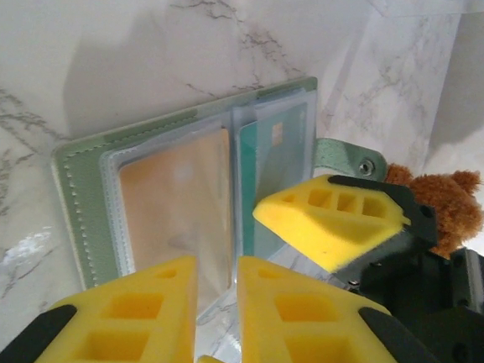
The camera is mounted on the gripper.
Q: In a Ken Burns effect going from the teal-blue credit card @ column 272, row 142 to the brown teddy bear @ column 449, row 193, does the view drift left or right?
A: right
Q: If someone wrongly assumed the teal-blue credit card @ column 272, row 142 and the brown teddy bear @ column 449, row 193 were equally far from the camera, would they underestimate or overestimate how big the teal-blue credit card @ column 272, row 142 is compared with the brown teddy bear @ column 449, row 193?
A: overestimate
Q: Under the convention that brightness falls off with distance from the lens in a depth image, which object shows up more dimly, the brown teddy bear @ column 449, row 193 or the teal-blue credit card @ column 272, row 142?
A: the brown teddy bear
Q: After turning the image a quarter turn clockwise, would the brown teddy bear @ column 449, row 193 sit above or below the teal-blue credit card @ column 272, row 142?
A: below
